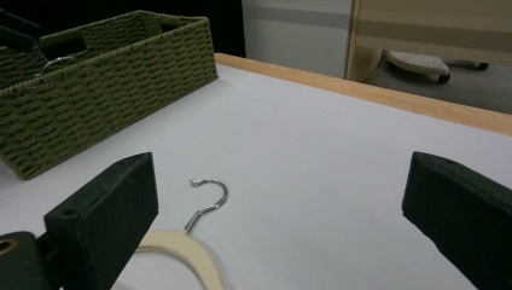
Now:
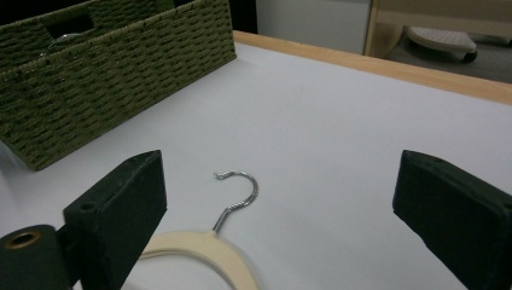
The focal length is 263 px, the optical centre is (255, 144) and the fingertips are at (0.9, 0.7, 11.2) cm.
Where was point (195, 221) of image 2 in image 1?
[169, 222]
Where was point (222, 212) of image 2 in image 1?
[194, 214]
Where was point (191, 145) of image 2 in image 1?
[170, 156]
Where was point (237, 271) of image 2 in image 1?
[205, 266]
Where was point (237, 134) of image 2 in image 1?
[212, 147]
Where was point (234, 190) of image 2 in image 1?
[206, 195]
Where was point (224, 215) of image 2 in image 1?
[195, 217]
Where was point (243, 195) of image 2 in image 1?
[213, 199]
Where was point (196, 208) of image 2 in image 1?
[171, 211]
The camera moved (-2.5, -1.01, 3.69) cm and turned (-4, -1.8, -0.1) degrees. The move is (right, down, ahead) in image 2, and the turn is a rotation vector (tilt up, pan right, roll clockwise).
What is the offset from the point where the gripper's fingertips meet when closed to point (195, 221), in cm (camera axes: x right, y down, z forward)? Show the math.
Same point in image 1: (169, 222)
Lens distortion: small
Without the rotation = (169, 222) rotated by (4, 1.8, 0.1) degrees = (179, 202)
Shift in y = 202 - 221 = -19 px
Pixels from centre = 202 - 144 = 58 px
Depth = (focal length * move down - pixels from centre * move ahead) / shift = (263 * (-1.01) - 58 * 3.69) / (-19) = (-265.63 - 214.02) / (-19) = -479.65 / (-19) = 25.2 cm
Right of the camera = (x - centre x) * depth / focal length = (195 - 255) * 25.2 / 263 = -5.7 cm
Down from the camera = (y - centre y) * depth / focal length = (221 - 144) * 25.2 / 263 = 7.4 cm
From the fingertips = (right, down, depth) - fingertips = (-5.7, 7.4, 25.2) - (0.9, 0.7, 11.2) = (-6.6, 6.7, 14.0) cm
Between the fingers? no
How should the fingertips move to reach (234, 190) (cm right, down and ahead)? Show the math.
Same point in image 1: (206, 195)
Lens distortion: small
Without the rotation = (206, 195) rotated by (4, 1.8, 0.1) degrees = (215, 176)
Shift in x = 215 - 234 = -19 px
Pixels from centre = 215 - 255 = -40 px
Depth = (focal length * move right - pixels from centre * move ahead) / shift = (263 * (-2.5) - (-40) * 3.69) / (-19) = (-657.5 - (-147.6)) / (-19) = -509.9 / (-19) = 26.8 cm
Right of the camera = (x - centre x) * depth / focal length = (234 - 255) * 26.8 / 263 = -2.1 cm
Down from the camera = (y - centre y) * depth / focal length = (190 - 144) * 26.8 / 263 = 4.7 cm
From the fingertips = (right, down, depth) - fingertips = (-2.1, 4.7, 26.8) - (0.9, 0.7, 11.2) = (-3.0, 4.0, 15.6) cm
Between the fingers? no
